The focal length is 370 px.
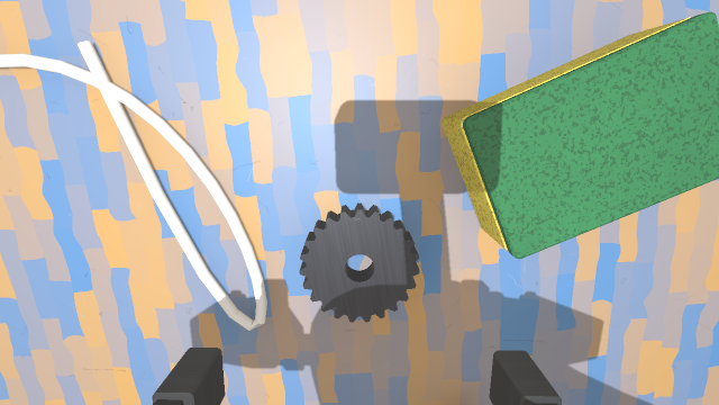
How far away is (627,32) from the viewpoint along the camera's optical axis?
16.0cm

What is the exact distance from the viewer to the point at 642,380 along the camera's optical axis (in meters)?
0.201

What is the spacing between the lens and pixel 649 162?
0.134 metres

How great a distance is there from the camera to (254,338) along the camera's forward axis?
0.625 feet

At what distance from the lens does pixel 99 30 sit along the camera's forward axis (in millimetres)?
155

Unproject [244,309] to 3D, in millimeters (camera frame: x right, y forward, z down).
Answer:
(-59, 187, 55)

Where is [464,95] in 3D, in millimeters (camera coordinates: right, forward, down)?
(47, 164, -48)

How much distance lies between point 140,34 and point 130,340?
14.9 centimetres

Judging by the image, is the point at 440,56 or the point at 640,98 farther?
the point at 440,56

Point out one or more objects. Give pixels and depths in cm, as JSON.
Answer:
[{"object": "sponge", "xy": [593, 136], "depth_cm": 13.1}, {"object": "gear", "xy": [358, 284], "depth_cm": 17.0}]

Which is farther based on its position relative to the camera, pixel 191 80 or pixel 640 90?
pixel 191 80

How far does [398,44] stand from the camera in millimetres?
159

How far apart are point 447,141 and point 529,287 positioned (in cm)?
8.7

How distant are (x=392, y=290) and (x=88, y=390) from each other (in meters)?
0.173

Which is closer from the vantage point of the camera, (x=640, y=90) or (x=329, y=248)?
(x=640, y=90)

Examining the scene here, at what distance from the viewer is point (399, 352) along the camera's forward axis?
0.194 metres

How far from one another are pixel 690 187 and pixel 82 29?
251 mm

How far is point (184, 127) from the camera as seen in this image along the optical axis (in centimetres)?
16.5
